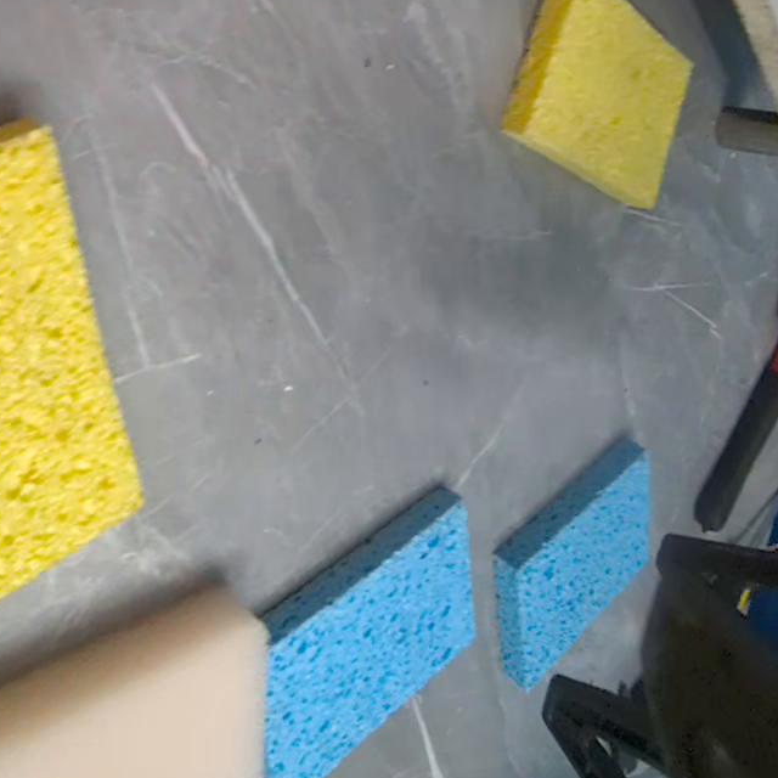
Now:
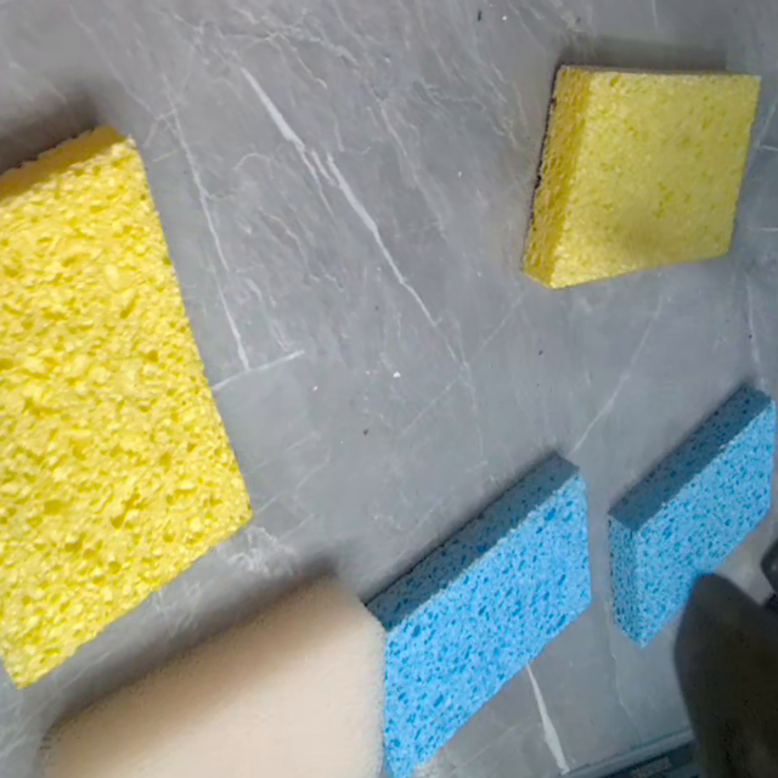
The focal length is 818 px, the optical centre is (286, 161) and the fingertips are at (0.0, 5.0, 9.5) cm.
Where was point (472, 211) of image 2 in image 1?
[360, 239]
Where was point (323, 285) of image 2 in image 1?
[221, 292]
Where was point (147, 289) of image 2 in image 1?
[54, 268]
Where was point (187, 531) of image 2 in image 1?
[81, 512]
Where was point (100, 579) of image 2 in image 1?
out of view
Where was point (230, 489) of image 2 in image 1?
[124, 474]
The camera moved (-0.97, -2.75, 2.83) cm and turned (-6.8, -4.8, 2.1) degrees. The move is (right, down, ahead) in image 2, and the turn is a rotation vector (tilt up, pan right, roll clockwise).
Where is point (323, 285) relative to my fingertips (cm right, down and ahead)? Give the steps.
Same point in image 1: (221, 292)
Lens distortion: small
Without the rotation = (221, 292) rotated by (6.8, 4.8, -2.1) degrees = (293, 195)
Shift in y = 195 - 285 = -90 px
Pixels from centre = 195 - 161 = 34 px
Depth = (focal length · move down - pixels from centre · move ahead) / shift = (818 · (-2.75) - 34 · 2.83) / (-90) = (-2249.5 - 96.22) / (-90) = -2345.72 / (-90) = 26.1 cm
Right of the camera ≈ 1.2 cm
Down from the camera ≈ 3.7 cm
From the fingertips = (right, down, depth) - fingertips = (1.2, 3.7, 26.1) - (0.0, 5.0, 9.5) = (1.2, -1.3, 16.6) cm
Between the fingers? no
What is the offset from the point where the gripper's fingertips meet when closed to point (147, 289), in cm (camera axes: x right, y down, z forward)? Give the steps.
Same point in image 1: (54, 268)
Lens distortion: small
Without the rotation = (54, 268) rotated by (6.8, 4.8, -2.1) degrees = (130, 176)
Shift in y = 176 - 289 = -113 px
Pixels from centre = 176 - 161 = 15 px
Depth = (focal length · move down - pixels from centre · move ahead) / shift = (818 · (-2.75) - 15 · 2.83) / (-113) = (-2249.5 - 42.45) / (-113) = -2291.95 / (-113) = 20.3 cm
Right of the camera ≈ -3.5 cm
Down from the camera ≈ 3.0 cm
From the fingertips = (right, down, depth) - fingertips = (-3.5, 3.0, 20.3) - (0.0, 5.0, 9.5) = (-3.5, -2.0, 10.8) cm
Between the fingers? no
